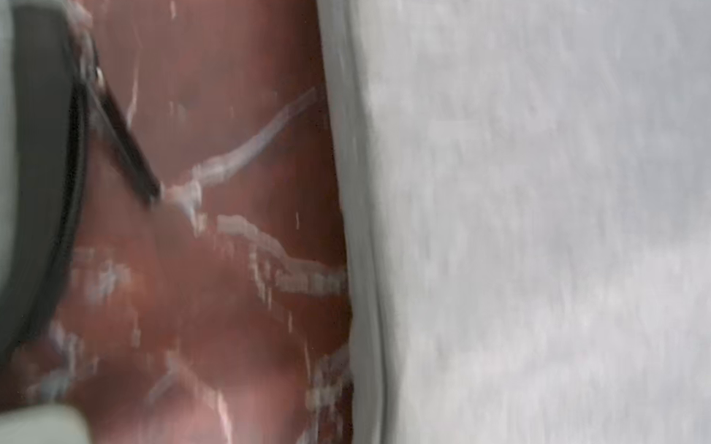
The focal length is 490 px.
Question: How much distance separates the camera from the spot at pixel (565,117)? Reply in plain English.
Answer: The estimated depth of the spot at pixel (565,117) from the camera is 0.145 m.

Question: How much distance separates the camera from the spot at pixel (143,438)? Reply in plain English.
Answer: The estimated depth of the spot at pixel (143,438) from the camera is 0.123 m.

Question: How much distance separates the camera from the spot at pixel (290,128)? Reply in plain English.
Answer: The estimated depth of the spot at pixel (290,128) from the camera is 0.149 m.

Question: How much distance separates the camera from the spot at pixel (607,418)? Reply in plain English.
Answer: The estimated depth of the spot at pixel (607,418) from the camera is 0.147 m.

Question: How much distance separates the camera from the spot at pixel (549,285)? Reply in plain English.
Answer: The estimated depth of the spot at pixel (549,285) from the camera is 0.139 m.

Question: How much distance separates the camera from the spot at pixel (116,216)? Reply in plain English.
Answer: The estimated depth of the spot at pixel (116,216) from the camera is 0.124 m.

